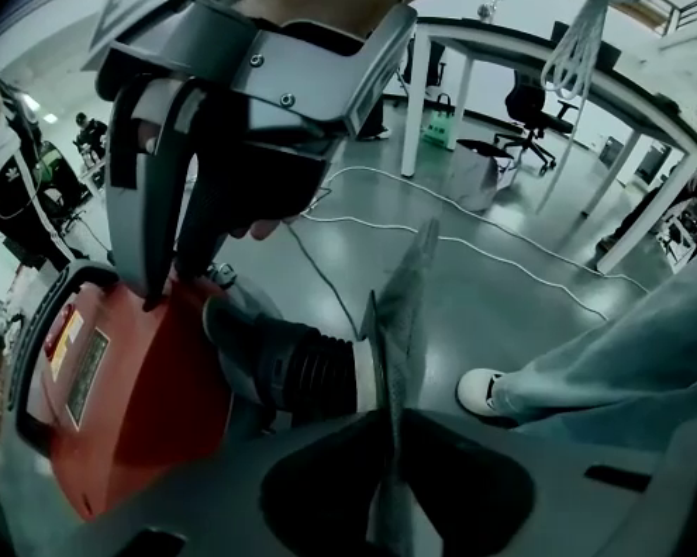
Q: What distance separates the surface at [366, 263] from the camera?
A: Roughly 743mm from the viewpoint.
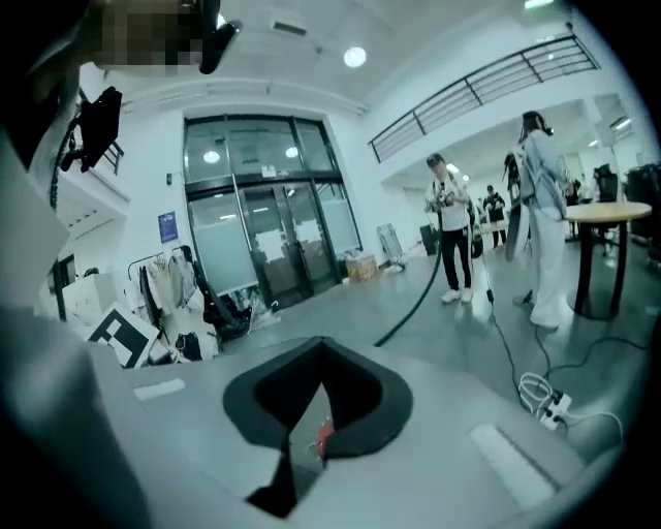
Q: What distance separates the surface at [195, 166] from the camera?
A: Roughly 2213mm from the viewpoint.
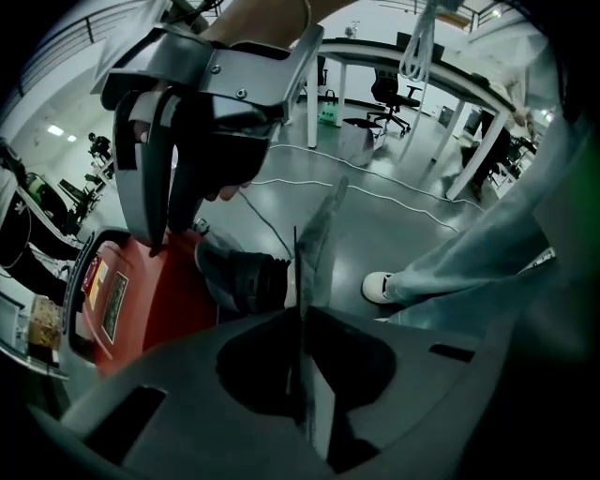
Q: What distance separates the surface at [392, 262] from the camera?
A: Roughly 557mm from the viewpoint.
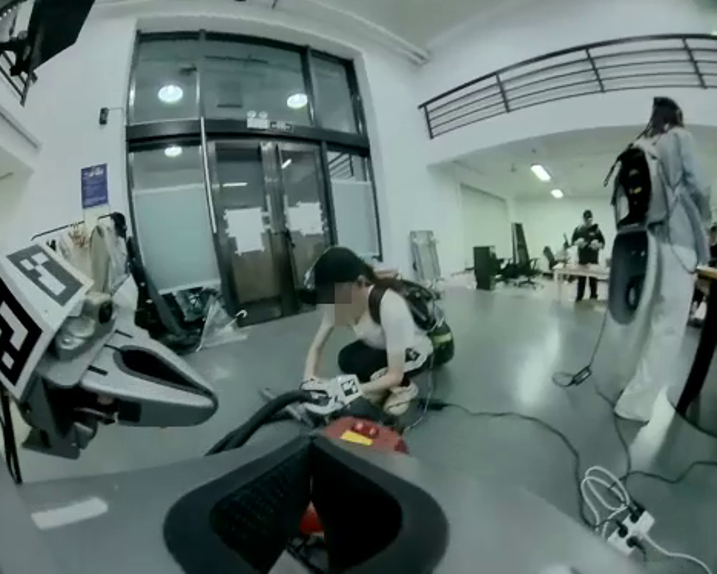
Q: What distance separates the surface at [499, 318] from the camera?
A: Roughly 2479mm from the viewpoint.
